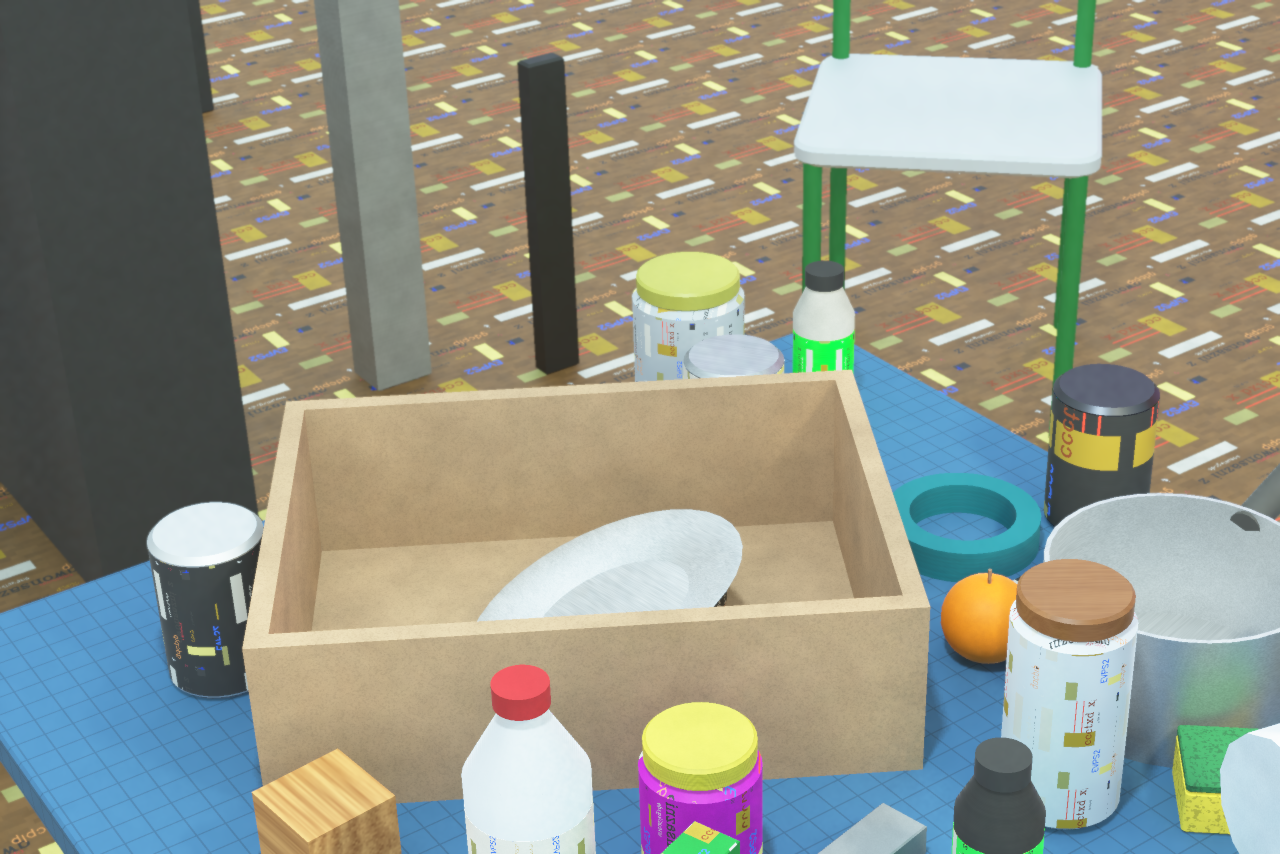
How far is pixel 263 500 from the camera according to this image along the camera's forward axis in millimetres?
3069

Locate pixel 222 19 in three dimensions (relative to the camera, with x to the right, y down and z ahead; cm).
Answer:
(-102.0, -99.6, 506.6)

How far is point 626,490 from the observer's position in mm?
1494

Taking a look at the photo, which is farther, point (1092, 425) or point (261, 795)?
point (1092, 425)

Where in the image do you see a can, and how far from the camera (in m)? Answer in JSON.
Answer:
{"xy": [205, 594], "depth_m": 1.310}

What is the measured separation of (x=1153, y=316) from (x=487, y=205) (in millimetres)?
1290

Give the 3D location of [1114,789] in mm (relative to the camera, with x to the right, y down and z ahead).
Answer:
(277, 212, 1211)

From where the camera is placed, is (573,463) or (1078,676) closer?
(1078,676)

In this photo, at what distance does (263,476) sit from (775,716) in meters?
1.998

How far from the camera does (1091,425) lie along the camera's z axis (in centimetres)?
144.1

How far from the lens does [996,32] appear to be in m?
4.812

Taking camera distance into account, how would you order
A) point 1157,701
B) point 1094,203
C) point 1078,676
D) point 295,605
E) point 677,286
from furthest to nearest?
point 1094,203 > point 677,286 > point 295,605 > point 1157,701 > point 1078,676

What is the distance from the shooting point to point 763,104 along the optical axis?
14.589 ft

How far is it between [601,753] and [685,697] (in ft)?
0.209

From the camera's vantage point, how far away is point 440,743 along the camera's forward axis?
4.059 ft

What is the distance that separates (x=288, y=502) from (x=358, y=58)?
6.115ft

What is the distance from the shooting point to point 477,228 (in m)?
3.916

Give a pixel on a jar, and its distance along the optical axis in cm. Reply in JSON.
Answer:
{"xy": [700, 776], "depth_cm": 111.7}

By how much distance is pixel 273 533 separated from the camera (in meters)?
1.304
